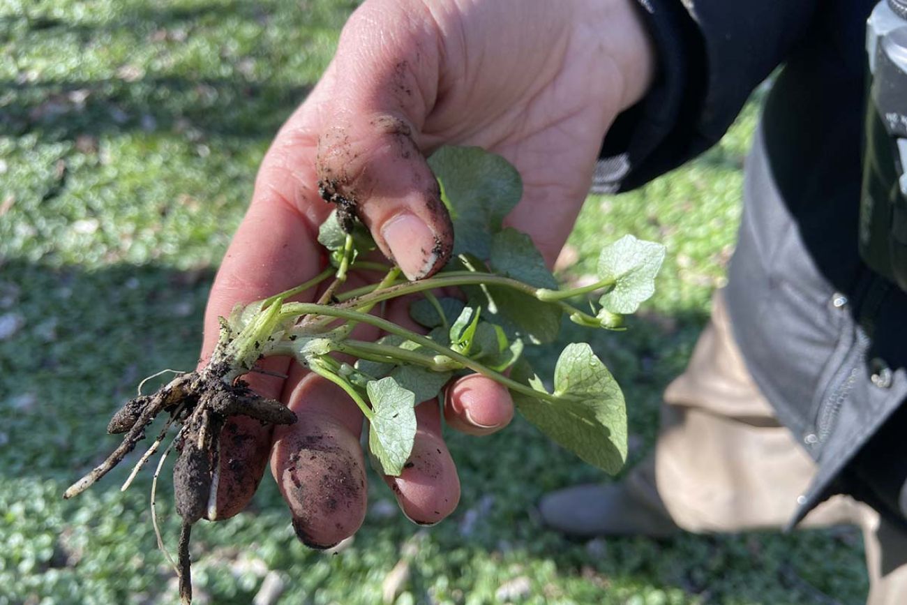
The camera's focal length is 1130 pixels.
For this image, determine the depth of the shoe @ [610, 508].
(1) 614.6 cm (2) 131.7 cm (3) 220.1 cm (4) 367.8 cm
2
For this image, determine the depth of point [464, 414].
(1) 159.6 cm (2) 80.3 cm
2
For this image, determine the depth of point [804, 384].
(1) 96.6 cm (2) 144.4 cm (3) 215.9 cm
1
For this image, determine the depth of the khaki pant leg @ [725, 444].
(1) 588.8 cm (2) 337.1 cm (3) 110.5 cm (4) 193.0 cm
3
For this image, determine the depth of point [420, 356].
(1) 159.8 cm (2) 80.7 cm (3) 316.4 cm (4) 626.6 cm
2
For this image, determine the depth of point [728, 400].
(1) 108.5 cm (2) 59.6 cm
1
